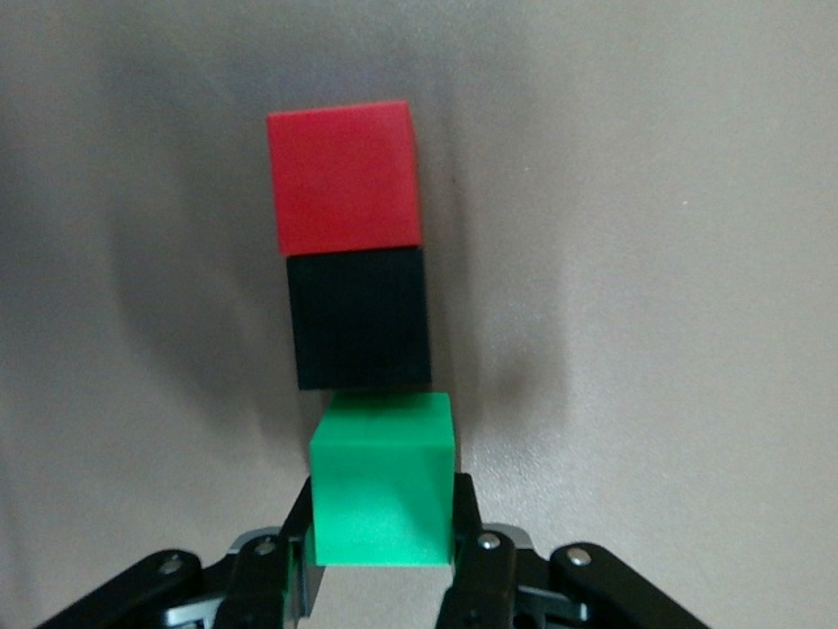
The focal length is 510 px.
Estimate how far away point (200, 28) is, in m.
0.154
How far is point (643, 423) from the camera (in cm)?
16.6
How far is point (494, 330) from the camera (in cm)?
16.3
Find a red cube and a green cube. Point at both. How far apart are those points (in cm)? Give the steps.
Red cube: pixel (346, 176), depth: about 12.2 cm
Green cube: pixel (384, 478), depth: about 12.4 cm
Offset across the image: about 7.4 cm
Depth offset = 12.4 - 12.2 = 0.2 cm
Distance = sqrt(offset across the image^2 + depth offset^2) = sqrt(7.4^2 + 0.2^2) = 7.4 cm
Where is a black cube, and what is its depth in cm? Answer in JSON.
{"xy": [359, 320], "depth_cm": 12.7}
